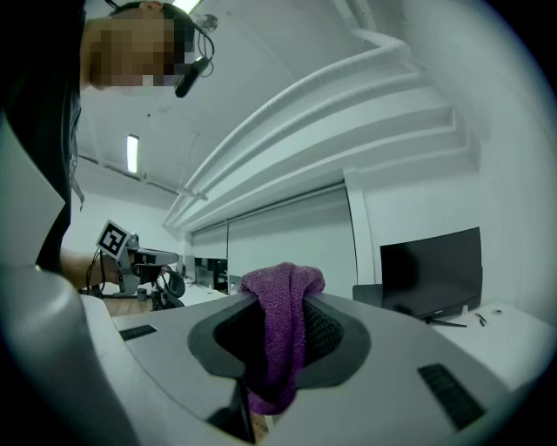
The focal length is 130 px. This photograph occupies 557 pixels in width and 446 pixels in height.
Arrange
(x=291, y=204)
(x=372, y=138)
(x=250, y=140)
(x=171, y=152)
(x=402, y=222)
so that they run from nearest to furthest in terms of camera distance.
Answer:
(x=402, y=222) → (x=372, y=138) → (x=291, y=204) → (x=250, y=140) → (x=171, y=152)

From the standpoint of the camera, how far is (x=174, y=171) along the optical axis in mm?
2735

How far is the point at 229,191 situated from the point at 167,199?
3121mm

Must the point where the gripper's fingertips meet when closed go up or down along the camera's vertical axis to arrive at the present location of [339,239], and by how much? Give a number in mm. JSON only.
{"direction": "down", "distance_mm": 85}

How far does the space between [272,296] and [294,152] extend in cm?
115.8

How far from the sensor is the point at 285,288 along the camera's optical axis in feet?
0.30

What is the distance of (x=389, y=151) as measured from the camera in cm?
70.3

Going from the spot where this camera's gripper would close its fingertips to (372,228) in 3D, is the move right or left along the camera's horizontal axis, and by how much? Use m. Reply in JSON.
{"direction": "right", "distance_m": 0.570}

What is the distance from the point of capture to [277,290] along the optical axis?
90mm

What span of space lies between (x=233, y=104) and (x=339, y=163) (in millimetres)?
1868

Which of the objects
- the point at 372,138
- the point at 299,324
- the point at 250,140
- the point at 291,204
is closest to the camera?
the point at 299,324

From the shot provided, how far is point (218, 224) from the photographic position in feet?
7.05

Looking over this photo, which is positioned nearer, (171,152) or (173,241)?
(171,152)

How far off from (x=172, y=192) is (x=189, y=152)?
5.834 feet

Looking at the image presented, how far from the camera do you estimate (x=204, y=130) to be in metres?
1.87

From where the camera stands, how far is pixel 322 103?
24.34 inches

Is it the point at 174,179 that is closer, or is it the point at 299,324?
the point at 299,324

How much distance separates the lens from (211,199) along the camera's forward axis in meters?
1.84

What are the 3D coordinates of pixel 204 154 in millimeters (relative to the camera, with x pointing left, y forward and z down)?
(1645, 2399, -1466)

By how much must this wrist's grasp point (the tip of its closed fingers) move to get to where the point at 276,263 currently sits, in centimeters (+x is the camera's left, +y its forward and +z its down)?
(4.9, 123.1, 37.1)

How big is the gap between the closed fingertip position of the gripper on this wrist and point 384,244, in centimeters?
84.3

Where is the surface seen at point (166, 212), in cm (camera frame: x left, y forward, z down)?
(324.2, 300.5, -28.2)

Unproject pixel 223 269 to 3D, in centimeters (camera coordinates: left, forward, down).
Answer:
(103.0, 213.3, 82.2)

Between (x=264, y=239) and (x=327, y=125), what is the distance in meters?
1.29

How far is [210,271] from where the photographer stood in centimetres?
158.1

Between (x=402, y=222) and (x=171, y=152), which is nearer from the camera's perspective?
(x=402, y=222)

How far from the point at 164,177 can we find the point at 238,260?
3.54 meters
